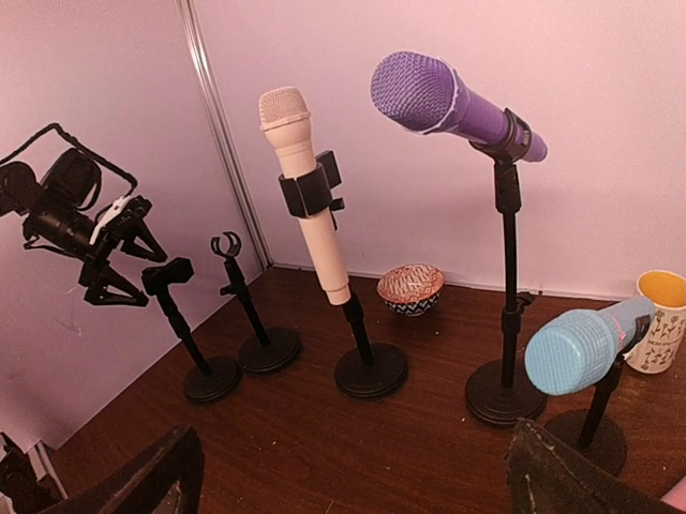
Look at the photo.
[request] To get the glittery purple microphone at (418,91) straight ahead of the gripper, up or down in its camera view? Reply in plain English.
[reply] Pointing the TCP at the glittery purple microphone at (418,91) means moving it in the image up.
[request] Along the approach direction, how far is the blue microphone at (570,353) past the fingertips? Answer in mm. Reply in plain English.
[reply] In the gripper's forward direction, the gap from the tips to the blue microphone at (570,353) measures 56 millimetres.
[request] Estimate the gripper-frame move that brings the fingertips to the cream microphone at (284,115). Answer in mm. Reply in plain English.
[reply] The three-part move needed to put the fingertips on the cream microphone at (284,115) is 60 millimetres left, 78 millimetres up and 269 millimetres forward.
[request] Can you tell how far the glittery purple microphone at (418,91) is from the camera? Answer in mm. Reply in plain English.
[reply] Seen from the camera, the glittery purple microphone at (418,91) lies at a depth of 176 millimetres.
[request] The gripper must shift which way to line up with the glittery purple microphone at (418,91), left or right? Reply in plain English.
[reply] Measured against the claw, the glittery purple microphone at (418,91) lies right.
